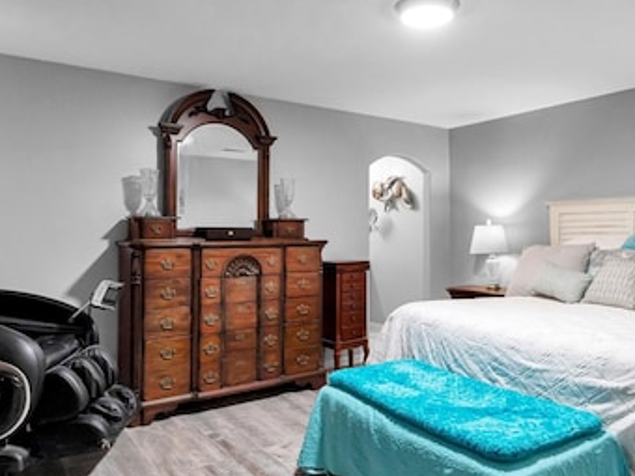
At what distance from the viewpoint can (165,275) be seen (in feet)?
11.6

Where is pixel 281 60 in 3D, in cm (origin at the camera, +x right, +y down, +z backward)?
(-24, -118, -351)

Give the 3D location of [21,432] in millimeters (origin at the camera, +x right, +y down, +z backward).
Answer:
(-1490, 975, -2838)

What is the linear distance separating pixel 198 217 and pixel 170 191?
11.3 inches

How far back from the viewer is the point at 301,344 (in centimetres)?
413

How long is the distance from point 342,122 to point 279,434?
9.32ft

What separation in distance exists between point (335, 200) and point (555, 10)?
106 inches

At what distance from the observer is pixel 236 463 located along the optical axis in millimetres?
2905

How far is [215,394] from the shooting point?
12.2ft

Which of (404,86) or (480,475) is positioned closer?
(480,475)

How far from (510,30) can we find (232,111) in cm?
221

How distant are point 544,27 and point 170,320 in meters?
2.87

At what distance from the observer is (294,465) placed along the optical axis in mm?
2861

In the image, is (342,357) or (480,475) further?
(342,357)

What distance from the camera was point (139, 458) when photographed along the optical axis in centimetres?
301

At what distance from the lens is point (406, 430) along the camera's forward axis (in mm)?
2255

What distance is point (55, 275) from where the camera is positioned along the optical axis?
3672 mm

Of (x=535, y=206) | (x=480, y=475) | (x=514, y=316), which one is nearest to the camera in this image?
(x=480, y=475)

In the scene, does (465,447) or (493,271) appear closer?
(465,447)

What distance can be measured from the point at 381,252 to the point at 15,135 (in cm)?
409

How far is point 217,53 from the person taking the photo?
11.0 feet

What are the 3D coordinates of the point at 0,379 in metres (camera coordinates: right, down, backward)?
(-1.40, 0.62, -2.48)

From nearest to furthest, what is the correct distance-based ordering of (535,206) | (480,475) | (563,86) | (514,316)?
(480,475) → (514,316) → (563,86) → (535,206)
